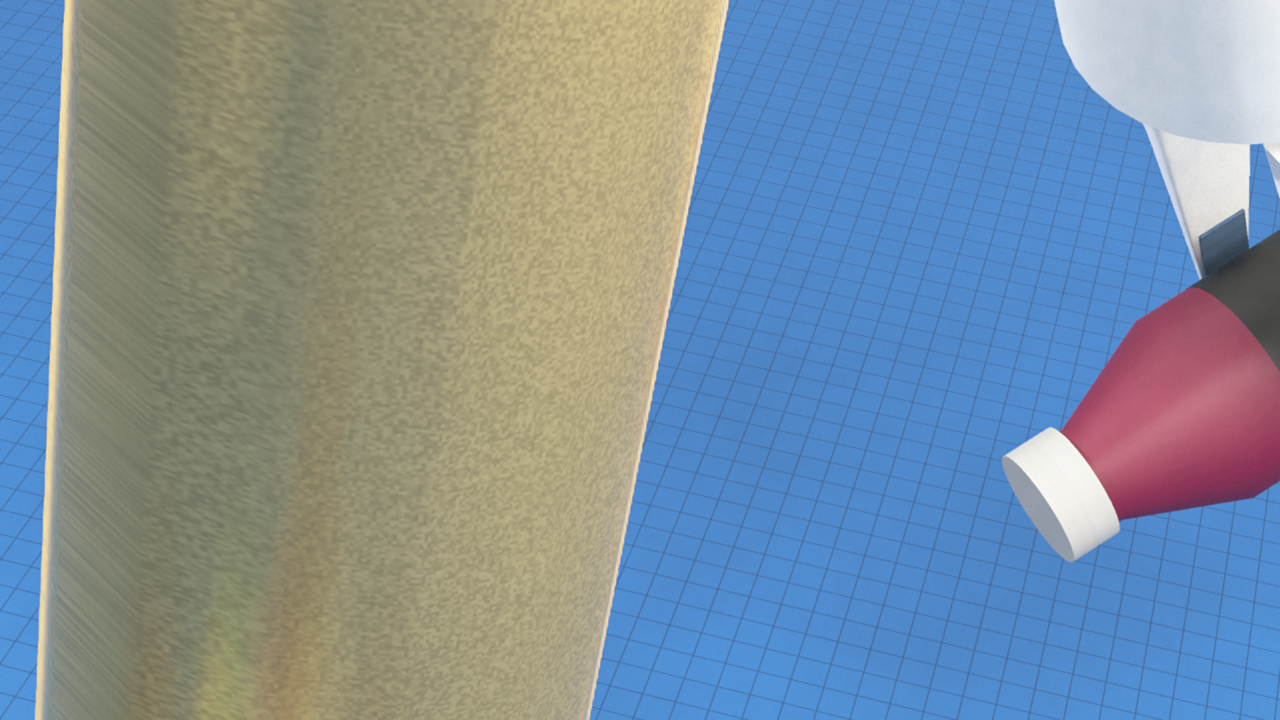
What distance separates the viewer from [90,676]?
0.300 meters

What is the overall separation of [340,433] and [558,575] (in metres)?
0.038

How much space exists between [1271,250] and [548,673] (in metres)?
0.339

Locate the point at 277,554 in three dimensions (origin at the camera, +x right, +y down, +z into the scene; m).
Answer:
(-0.040, 0.022, 0.275)

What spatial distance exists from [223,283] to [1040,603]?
689 millimetres

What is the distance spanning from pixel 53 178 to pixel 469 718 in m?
0.835

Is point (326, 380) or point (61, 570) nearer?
point (326, 380)

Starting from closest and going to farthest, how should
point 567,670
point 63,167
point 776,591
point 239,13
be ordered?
point 239,13 < point 63,167 < point 567,670 < point 776,591

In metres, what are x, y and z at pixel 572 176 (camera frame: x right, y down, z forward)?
(-0.007, -0.019, 0.258)

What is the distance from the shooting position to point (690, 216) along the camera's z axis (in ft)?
3.590

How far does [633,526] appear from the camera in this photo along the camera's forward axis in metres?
0.935

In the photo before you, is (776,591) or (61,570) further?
(776,591)

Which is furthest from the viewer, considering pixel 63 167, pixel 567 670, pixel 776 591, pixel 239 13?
pixel 776 591

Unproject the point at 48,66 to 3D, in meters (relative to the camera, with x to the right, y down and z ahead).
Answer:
(-0.275, -0.136, 1.157)

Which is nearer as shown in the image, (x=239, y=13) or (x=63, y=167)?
(x=239, y=13)

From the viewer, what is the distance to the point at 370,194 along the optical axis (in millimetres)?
252

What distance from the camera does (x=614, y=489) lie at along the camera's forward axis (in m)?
0.295

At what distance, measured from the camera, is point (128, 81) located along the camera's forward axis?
25.8 centimetres

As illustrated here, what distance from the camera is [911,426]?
3.251 feet

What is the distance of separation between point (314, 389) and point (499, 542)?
0.031m

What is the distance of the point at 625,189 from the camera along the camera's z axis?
0.265 metres

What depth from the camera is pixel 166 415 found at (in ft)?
0.892
